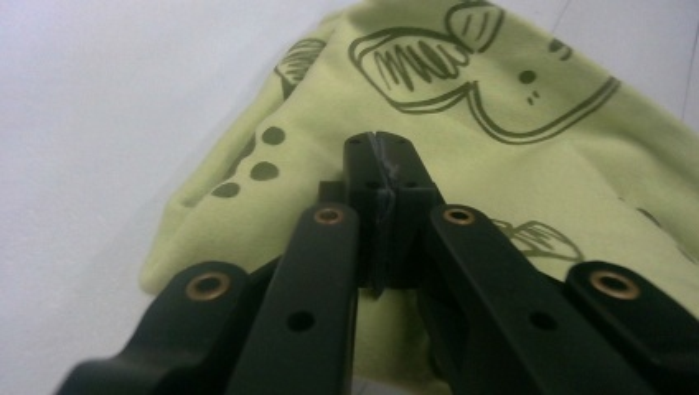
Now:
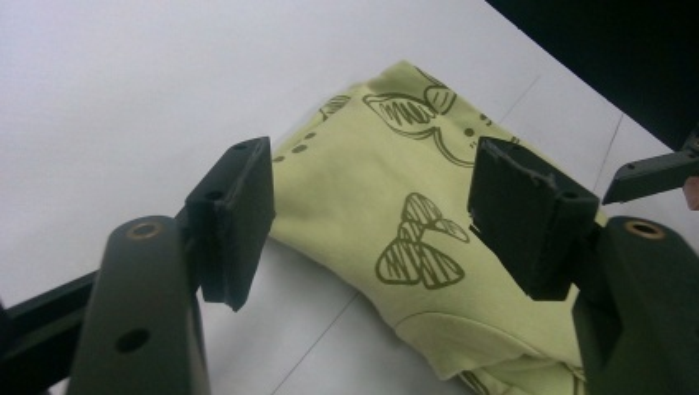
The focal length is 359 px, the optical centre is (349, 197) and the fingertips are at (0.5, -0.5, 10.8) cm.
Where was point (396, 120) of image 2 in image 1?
[404, 82]
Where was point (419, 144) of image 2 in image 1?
[443, 119]
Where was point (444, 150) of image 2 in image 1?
[485, 121]
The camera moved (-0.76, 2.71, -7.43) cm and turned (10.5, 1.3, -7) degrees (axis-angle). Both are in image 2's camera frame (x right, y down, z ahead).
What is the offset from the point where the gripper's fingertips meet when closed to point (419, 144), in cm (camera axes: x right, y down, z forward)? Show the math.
Match in image 1: (443, 119)
Lens distortion: small
Without the rotation = (443, 119) rotated by (-10.5, -1.3, 7) degrees = (437, 197)
Disparity in y = 197 - 144 = 53 px
Pixels from centre = 197 - 197 = 0 px
Depth = (focal length * move down - pixels from centre * move ahead) / disparity = (359 * 2.71 - 0 * (-7.43)) / 53 = (972.89 - 0) / 53 = 972.89 / 53 = 18.4 cm
Right of the camera = (x - centre x) * depth / focal length = (419 - 349) * 18.4 / 359 = 3.6 cm
Down from the camera = (y - centre y) * depth / focal length = (144 - 197) * 18.4 / 359 = -2.7 cm
Offset = (right, down, depth) - fingertips = (3.6, -2.7, 18.4) - (0.5, -0.5, 10.8) = (3.1, -2.2, 7.6) cm
Between the fingers? no
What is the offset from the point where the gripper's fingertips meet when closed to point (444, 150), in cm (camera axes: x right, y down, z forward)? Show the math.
Match in image 1: (485, 121)
Lens distortion: small
Without the rotation = (485, 121) rotated by (-10.5, -1.3, 7) degrees = (478, 204)
Disparity in y = 204 - 150 = 54 px
Pixels from centre = 204 - 197 = 7 px
Depth = (focal length * move down - pixels from centre * move ahead) / disparity = (359 * 2.71 - 7 * (-7.43)) / 54 = (972.89 - (-52.01)) / 54 = 1024.9 / 54 = 19.0 cm
Right of the camera = (x - centre x) * depth / focal length = (444 - 349) * 19.0 / 359 = 5.0 cm
Down from the camera = (y - centre y) * depth / focal length = (150 - 197) * 19.0 / 359 = -2.5 cm
Offset = (right, down, depth) - fingertips = (5.0, -2.5, 19.0) - (0.5, -0.5, 10.8) = (4.5, -2.0, 8.2) cm
Between the fingers? no
